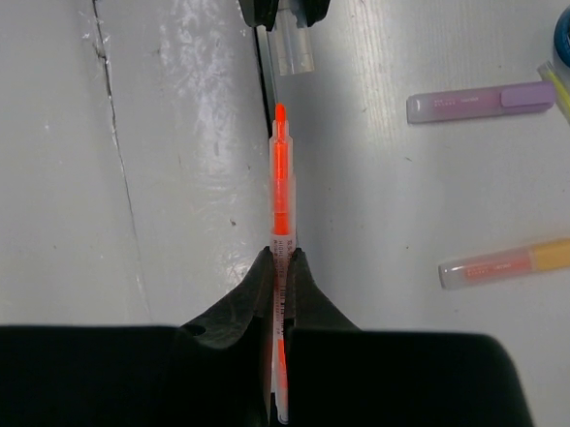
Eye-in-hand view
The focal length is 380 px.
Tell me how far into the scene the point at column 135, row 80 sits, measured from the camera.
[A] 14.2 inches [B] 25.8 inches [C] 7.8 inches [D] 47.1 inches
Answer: A
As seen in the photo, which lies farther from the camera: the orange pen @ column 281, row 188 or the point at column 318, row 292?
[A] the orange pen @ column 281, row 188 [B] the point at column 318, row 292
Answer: A
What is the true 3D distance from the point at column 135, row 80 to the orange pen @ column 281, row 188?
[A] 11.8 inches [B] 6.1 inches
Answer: A
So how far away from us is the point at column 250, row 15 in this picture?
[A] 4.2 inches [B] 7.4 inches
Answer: A
